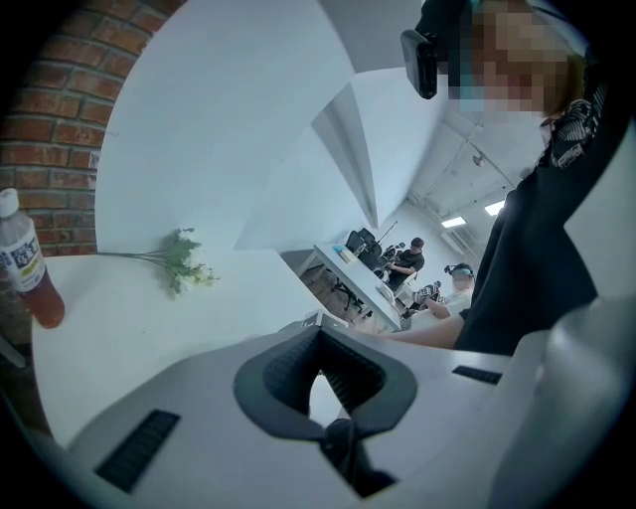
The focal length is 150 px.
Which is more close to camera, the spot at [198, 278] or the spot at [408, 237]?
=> The spot at [198, 278].
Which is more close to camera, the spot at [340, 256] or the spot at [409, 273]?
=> The spot at [340, 256].
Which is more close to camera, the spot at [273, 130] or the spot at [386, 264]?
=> The spot at [273, 130].
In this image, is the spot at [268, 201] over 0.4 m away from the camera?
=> Yes.
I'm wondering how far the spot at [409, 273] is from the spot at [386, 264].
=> Approximately 0.36 m.
